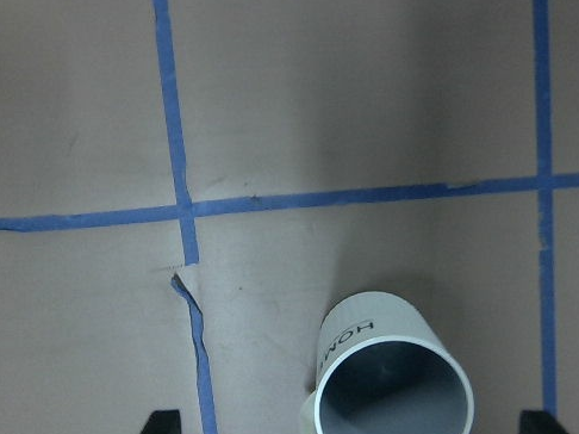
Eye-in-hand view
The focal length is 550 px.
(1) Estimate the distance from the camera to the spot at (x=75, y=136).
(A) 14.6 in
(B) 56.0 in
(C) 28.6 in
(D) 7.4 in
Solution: (A) 14.6 in
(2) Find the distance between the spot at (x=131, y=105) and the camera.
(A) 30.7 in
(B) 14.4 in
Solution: (B) 14.4 in
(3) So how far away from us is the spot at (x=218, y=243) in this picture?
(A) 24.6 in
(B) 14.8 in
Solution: (B) 14.8 in
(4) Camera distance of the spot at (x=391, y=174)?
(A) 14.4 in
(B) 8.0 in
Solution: (A) 14.4 in
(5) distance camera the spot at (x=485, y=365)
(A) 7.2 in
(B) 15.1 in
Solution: (B) 15.1 in
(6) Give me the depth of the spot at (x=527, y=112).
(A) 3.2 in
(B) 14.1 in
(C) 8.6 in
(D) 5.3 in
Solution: (B) 14.1 in
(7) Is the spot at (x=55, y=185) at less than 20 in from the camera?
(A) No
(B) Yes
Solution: (B) Yes
